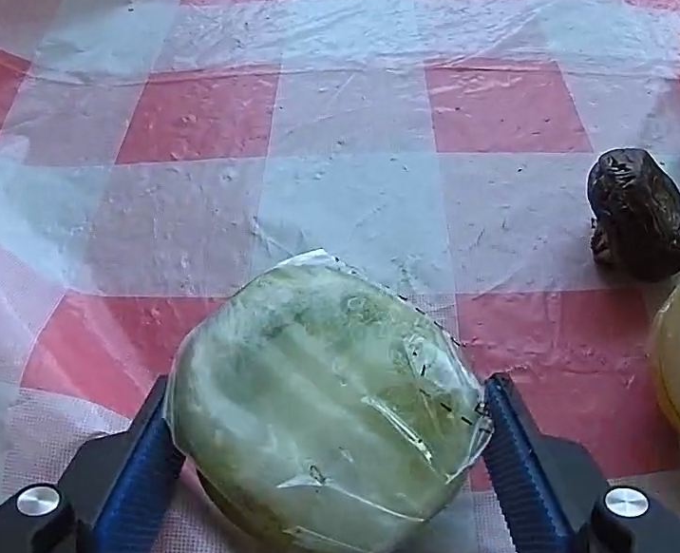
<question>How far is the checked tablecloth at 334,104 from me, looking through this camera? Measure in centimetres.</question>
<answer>20.8 cm.</answer>
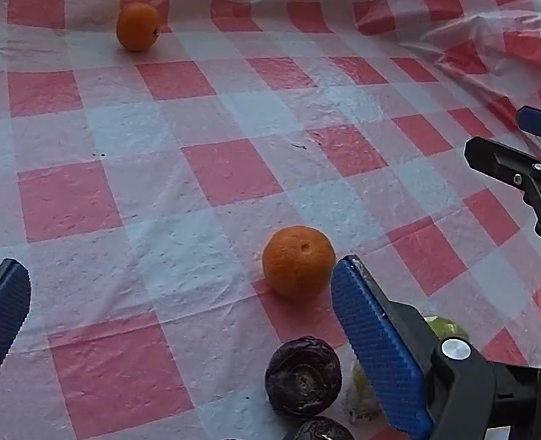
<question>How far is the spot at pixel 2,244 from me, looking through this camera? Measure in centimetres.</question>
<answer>19.5 cm.</answer>
